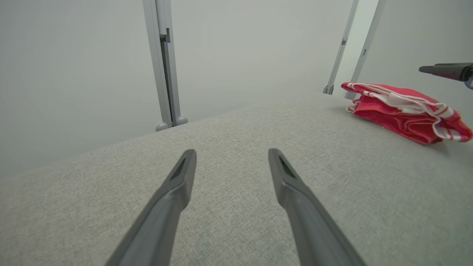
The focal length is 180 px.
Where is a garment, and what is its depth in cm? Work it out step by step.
Position in the image: (403, 110)
Edge pixels: (397, 133), (416, 91)
Apparent size = √((416 − 397)² + (133 − 91)²) = 46 px
Physical size ≈ 7.9 cm
Distance from the camera = focal length × physical size ÷ apparent size = 180 × 7.9 ÷ 46 = 30.9 cm
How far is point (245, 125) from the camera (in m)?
0.309
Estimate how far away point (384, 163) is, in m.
0.238
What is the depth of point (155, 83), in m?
0.513
